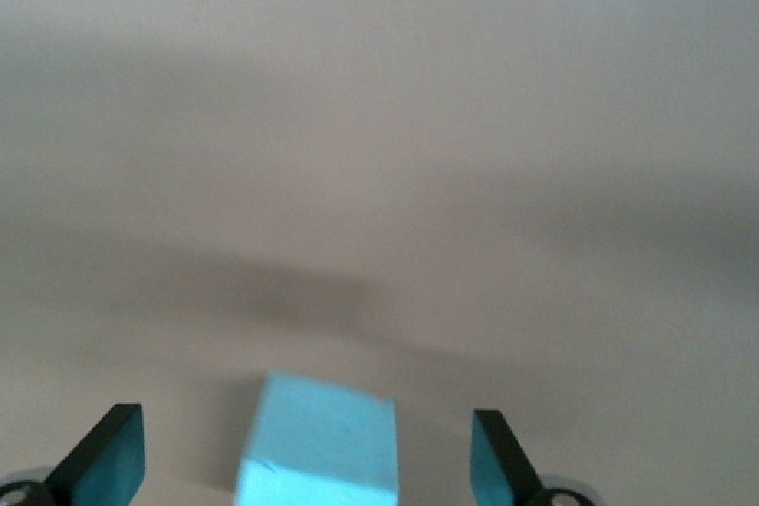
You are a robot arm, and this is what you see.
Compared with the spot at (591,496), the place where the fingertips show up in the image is higher.
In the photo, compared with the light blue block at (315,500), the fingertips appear higher.
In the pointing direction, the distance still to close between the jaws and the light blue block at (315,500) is 11 mm.
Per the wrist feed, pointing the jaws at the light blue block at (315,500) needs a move down.
